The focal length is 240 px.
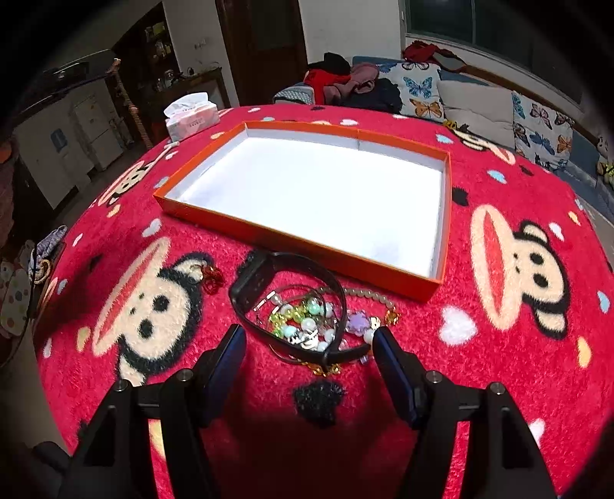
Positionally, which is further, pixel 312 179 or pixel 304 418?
pixel 312 179

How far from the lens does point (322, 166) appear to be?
0.262m

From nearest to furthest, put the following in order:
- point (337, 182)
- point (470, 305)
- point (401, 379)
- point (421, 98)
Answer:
1. point (401, 379)
2. point (470, 305)
3. point (337, 182)
4. point (421, 98)

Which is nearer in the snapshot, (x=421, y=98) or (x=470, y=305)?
(x=470, y=305)

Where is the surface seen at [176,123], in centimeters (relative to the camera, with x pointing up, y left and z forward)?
(30.6, 28.3, 38.4)

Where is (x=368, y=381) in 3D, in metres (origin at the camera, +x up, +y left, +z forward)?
(-0.072, -0.038, 0.131)

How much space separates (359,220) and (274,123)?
21.7cm

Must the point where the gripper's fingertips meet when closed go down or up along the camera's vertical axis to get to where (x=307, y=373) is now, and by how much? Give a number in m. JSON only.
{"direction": "down", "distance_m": 0.032}

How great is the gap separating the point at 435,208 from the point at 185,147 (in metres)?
0.453

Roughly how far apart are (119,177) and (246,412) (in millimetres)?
558

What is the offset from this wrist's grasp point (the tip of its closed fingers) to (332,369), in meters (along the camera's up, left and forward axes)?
(-0.028, -0.014, 0.006)

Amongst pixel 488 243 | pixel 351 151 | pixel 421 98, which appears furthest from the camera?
pixel 421 98

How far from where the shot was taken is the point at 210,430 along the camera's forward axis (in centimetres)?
11.5

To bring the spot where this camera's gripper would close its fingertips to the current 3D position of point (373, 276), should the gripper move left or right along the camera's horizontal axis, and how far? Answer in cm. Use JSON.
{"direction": "right", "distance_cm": 4.5}

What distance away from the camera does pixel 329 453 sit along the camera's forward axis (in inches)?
4.10

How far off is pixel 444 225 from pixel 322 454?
0.627 feet

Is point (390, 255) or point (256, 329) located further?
point (390, 255)

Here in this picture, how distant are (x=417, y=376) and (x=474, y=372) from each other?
0.087 meters

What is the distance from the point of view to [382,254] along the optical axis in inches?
7.19

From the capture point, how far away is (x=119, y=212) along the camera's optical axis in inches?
11.32

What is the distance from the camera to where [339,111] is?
15.57 inches

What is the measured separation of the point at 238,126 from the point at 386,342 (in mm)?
355

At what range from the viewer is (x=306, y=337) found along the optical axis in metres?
0.145

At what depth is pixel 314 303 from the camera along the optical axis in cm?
16.0

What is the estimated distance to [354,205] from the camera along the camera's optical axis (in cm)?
21.8

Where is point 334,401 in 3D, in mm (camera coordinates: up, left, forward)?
(-82, -16, 125)

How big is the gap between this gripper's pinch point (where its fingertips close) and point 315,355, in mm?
15
